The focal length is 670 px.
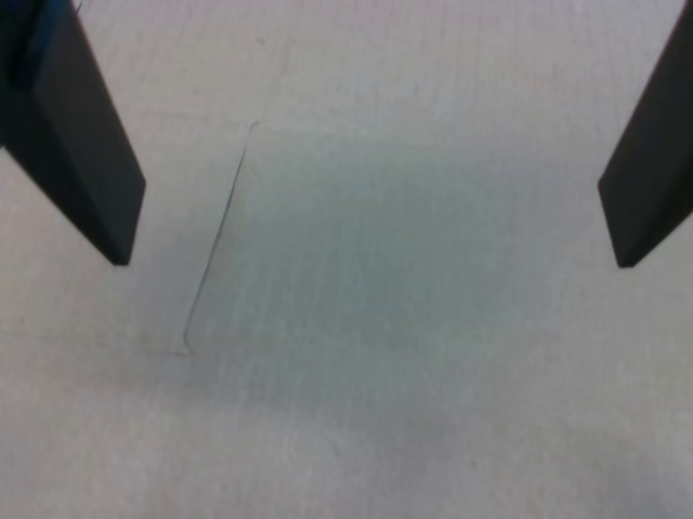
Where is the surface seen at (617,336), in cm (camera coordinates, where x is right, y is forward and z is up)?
(6.9, 17.2, -2.0)

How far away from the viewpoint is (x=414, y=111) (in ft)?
0.71

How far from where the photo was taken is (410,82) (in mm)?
226

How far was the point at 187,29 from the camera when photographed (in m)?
0.24

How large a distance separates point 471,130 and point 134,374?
125 millimetres

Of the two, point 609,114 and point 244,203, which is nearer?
point 244,203

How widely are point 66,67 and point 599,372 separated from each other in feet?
0.45

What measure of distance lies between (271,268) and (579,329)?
0.08 m

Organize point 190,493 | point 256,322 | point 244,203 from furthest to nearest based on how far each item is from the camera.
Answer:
point 244,203
point 256,322
point 190,493

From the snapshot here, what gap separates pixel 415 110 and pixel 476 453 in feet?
0.37

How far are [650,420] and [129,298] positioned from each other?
133 mm

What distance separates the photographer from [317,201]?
7.71 inches

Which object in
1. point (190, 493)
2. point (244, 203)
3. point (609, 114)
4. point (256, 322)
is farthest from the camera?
point (609, 114)

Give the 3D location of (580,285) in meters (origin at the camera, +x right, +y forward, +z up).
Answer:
(0.062, 0.181, -0.008)

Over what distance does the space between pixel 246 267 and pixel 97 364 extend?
0.04m

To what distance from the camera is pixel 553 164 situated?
206mm

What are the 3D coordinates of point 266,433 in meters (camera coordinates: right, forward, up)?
(-0.019, 0.156, -0.041)

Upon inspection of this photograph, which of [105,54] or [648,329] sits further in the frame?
[105,54]

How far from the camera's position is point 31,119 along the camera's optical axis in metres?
0.08

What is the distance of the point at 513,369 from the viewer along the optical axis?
16.7cm

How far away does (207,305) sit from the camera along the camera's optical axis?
0.574 feet

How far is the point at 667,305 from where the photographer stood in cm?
17.8

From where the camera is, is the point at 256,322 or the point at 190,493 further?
the point at 256,322
